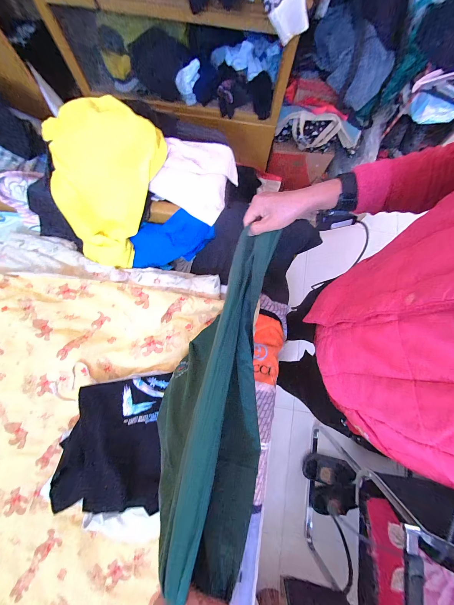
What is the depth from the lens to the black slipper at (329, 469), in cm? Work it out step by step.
Edges: (302, 463), (356, 477)
True span across the view ≈ 28.4 cm
Apparent span = √((356 - 302)² + (477 - 463)²) = 56 px
Focal length ≈ 230 px
Distance from the camera = focal length · true span / apparent span = 230 · 28.4 / 56 = 116.6 cm
